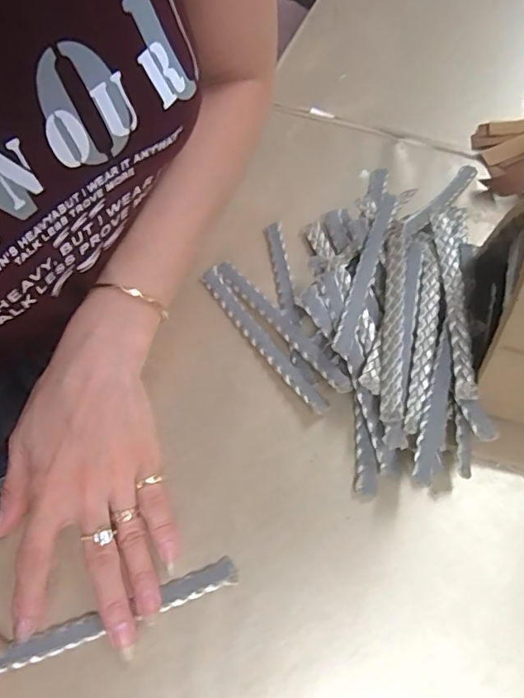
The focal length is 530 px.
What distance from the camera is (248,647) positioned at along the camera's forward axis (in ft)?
0.926

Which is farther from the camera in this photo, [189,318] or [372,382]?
[189,318]

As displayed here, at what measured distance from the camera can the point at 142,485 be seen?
0.986ft

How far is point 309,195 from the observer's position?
42.7 cm

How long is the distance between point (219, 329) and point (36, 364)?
126 millimetres

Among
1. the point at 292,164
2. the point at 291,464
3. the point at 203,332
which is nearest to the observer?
the point at 291,464

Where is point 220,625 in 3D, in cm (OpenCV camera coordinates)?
(-2.2, 14.9, 28.8)

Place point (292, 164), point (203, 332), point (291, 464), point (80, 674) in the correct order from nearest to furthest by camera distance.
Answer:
point (80, 674) → point (291, 464) → point (203, 332) → point (292, 164)

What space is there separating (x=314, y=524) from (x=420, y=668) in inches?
3.50

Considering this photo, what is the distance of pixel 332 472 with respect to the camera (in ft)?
1.080

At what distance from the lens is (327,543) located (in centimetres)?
31.0

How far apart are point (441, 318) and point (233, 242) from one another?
0.164 meters

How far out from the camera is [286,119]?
470mm

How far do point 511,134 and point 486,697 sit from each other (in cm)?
41.6

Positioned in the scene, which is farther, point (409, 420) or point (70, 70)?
point (409, 420)

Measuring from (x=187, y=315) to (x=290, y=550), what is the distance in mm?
173

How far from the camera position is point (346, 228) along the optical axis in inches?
15.83

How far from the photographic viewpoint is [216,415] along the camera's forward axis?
1.134 feet

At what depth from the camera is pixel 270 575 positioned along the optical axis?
11.84 inches

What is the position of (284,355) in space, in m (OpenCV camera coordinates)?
(0.015, 0.004, 0.360)

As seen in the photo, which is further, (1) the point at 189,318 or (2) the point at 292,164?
(2) the point at 292,164

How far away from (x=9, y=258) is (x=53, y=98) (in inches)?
2.74

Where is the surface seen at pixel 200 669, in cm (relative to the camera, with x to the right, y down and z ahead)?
(-3.2, 16.7, 27.8)
